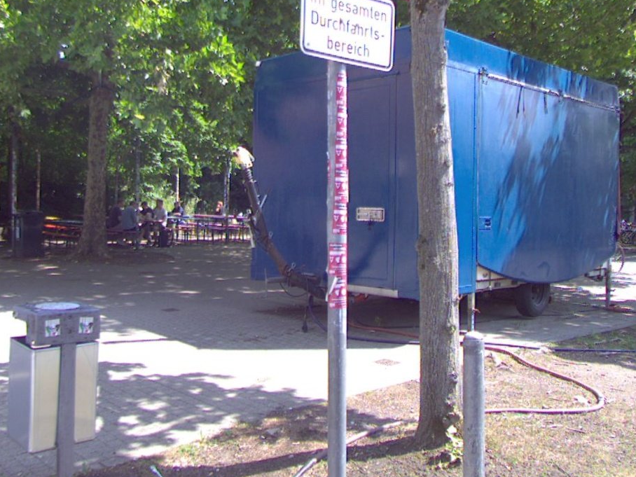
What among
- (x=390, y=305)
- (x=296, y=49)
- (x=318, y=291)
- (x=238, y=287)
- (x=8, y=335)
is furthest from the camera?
(x=238, y=287)

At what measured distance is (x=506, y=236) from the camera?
7.83m

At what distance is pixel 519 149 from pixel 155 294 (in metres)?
4.98

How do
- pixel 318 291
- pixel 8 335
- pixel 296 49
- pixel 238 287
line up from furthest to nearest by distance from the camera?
1. pixel 238 287
2. pixel 318 291
3. pixel 8 335
4. pixel 296 49

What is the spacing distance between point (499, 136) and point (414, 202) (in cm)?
147

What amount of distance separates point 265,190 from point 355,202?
4.52 feet

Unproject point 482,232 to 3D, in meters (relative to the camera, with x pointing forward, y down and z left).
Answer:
(7.45, -0.07, -1.70)

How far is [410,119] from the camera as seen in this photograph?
6823 mm

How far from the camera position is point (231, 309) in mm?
8376

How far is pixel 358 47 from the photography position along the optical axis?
7.46 ft

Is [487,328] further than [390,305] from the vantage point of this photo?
No

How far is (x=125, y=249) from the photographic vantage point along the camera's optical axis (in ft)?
59.7

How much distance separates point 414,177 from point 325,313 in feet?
7.30

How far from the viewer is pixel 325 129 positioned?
25.0 feet

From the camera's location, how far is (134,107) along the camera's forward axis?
8.02 meters

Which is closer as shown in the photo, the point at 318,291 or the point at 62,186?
the point at 318,291

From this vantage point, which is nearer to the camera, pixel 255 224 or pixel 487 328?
pixel 255 224

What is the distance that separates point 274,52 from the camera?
239 cm

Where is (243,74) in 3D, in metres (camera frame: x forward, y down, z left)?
(8.69, -1.99, 0.95)

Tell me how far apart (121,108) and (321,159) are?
243 centimetres

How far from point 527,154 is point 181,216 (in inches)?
745

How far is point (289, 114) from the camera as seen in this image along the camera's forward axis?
7950 mm

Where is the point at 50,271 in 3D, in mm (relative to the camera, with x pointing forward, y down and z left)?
(12665, 600, 5046)
